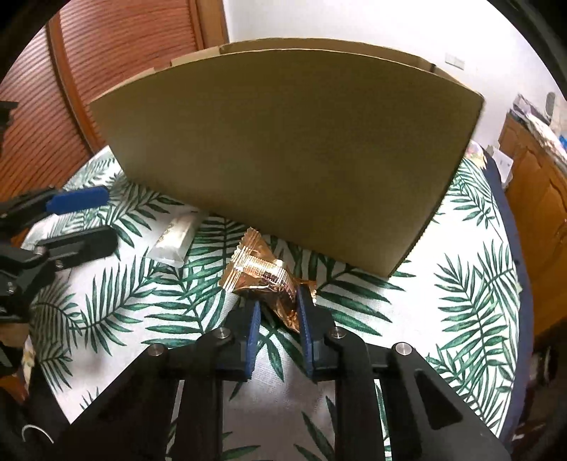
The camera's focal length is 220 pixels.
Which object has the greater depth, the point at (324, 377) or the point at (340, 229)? point at (340, 229)
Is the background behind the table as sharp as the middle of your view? No, the background is softer and blurrier than the middle of the view.
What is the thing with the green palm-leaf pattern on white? It is the covering on the table, like a tablecloth.
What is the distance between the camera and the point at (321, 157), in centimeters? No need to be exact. 9
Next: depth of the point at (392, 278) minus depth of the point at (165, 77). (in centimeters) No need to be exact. 5
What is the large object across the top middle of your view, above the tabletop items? A brown cardboard box
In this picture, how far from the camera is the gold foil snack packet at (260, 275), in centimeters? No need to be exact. 11
